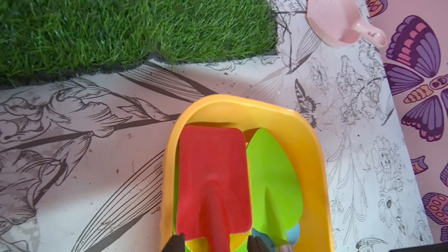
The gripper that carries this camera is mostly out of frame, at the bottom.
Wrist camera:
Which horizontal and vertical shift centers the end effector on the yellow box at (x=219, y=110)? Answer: You'd go 0.1 inches right and 1.5 inches up.
